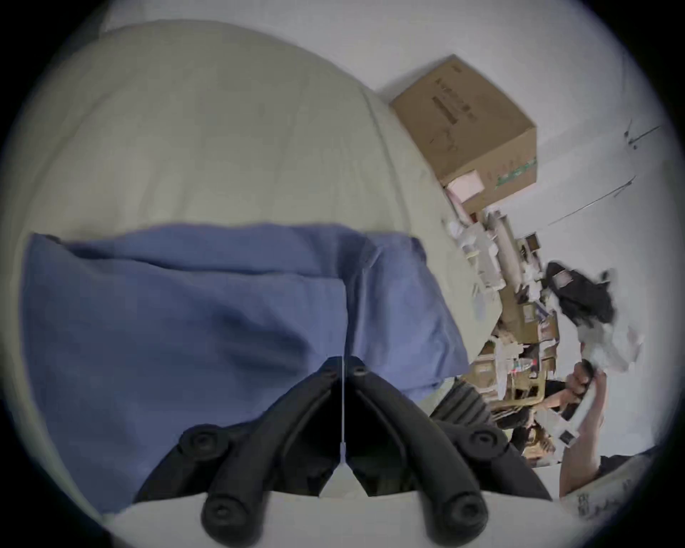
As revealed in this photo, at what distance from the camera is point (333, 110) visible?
0.31 metres

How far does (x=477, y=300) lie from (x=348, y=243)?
534mm

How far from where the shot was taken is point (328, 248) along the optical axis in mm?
185

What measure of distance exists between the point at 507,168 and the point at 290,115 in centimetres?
92.4

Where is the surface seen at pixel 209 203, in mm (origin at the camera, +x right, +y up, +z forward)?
(-98, 52, 123)

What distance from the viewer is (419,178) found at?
1.598ft

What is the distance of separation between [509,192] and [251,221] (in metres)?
1.25

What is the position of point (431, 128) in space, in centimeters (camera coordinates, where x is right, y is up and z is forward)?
(39.4, 65.0, 69.3)

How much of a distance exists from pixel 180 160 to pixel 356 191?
0.20 meters

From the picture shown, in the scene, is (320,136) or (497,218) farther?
(497,218)

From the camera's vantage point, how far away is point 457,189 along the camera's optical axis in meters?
0.76

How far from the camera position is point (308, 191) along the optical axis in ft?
0.63

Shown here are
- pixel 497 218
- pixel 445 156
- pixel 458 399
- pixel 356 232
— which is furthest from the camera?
pixel 497 218

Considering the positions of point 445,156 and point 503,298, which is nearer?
point 445,156

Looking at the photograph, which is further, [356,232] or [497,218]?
[497,218]

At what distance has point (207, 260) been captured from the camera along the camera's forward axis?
11.5 centimetres

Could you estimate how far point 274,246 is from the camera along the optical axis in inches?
5.94

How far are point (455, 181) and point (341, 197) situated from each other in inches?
28.69

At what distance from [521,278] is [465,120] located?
1.00 meters

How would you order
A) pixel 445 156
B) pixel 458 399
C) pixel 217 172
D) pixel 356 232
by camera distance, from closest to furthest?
1. pixel 217 172
2. pixel 356 232
3. pixel 458 399
4. pixel 445 156

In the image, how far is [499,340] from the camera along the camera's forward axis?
0.74 m

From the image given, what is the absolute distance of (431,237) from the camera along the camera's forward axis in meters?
0.39

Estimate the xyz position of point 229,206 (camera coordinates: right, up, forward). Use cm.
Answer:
(-8.6, 5.2, 13.4)
